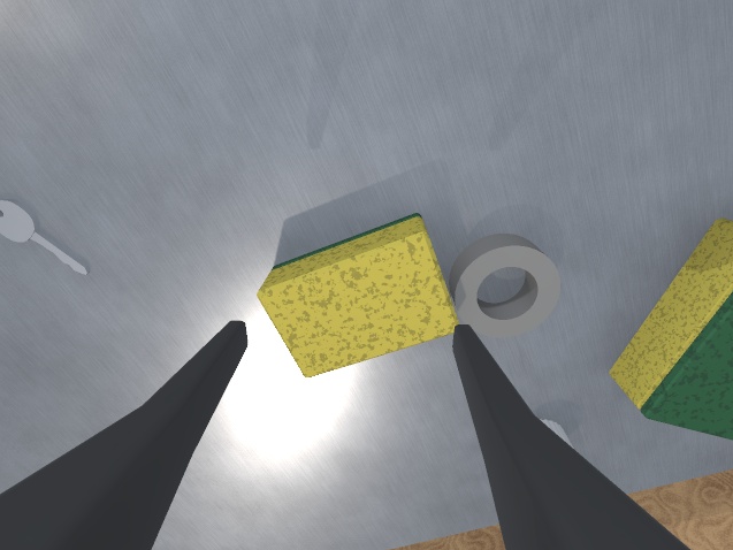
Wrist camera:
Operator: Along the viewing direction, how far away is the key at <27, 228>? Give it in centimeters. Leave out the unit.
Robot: 21.1
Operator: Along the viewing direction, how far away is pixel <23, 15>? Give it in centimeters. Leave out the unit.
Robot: 17.2
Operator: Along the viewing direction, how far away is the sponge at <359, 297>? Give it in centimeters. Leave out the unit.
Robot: 18.9
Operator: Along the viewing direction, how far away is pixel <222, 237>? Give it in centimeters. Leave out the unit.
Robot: 21.4
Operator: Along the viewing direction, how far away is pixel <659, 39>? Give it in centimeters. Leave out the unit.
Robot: 16.9
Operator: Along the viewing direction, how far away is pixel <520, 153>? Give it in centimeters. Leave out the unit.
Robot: 19.1
